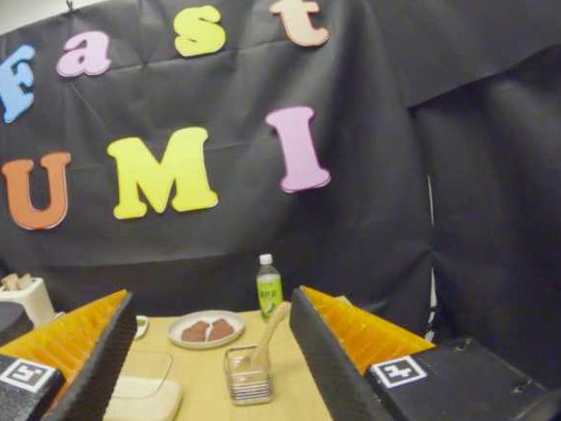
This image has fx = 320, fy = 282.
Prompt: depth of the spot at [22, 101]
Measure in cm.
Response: 81.6 cm

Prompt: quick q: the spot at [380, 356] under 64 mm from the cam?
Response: nope

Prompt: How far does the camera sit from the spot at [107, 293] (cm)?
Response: 90.4 cm

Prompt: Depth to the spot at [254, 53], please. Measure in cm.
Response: 96.6 cm

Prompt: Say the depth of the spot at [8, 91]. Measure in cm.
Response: 79.3 cm

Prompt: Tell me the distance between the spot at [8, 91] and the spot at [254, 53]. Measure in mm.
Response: 978 mm

